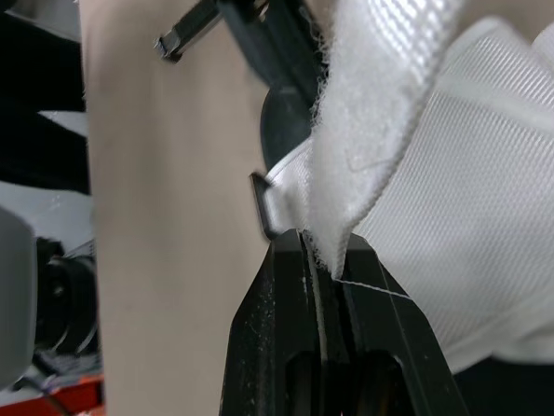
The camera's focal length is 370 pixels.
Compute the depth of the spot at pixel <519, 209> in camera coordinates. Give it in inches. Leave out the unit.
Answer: 4.2
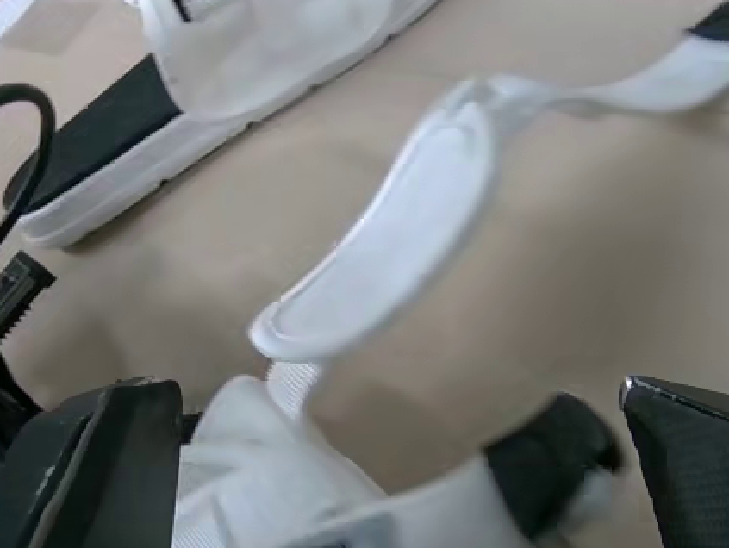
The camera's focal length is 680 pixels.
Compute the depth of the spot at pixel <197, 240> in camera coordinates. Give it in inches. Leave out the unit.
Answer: 11.4
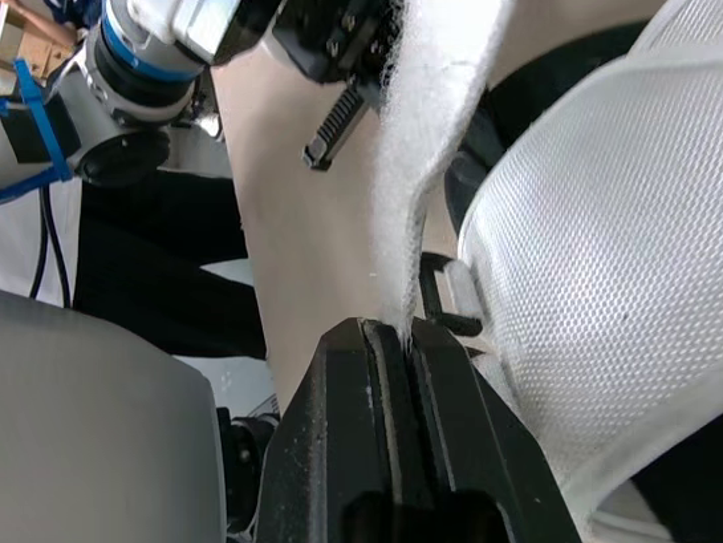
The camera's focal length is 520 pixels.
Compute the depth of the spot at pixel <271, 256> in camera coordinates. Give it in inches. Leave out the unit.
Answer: 13.3
